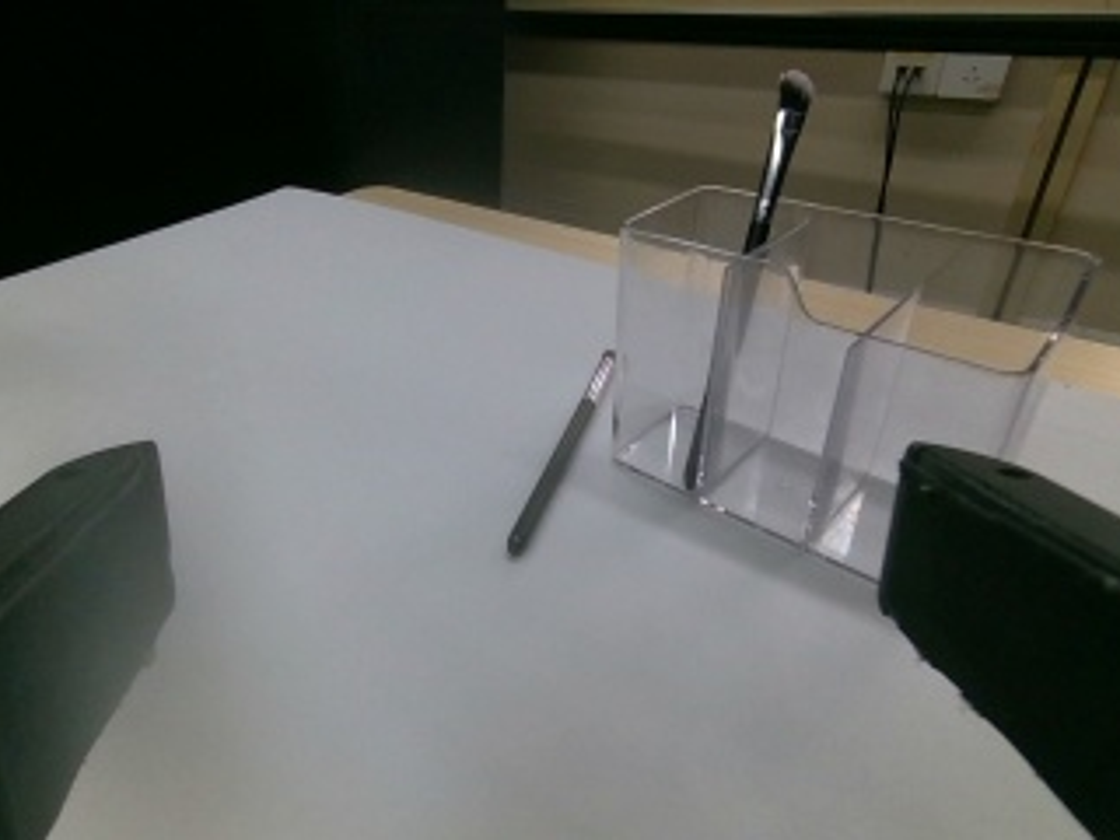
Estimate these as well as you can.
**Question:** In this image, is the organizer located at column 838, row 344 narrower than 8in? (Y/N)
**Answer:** Y

